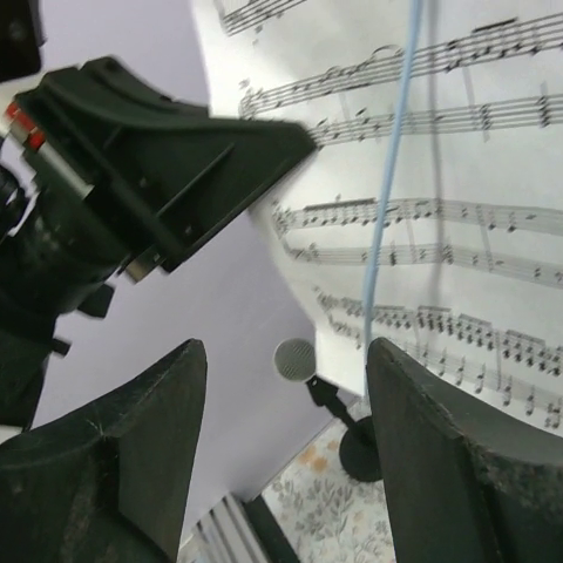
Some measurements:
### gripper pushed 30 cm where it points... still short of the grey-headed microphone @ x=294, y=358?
no

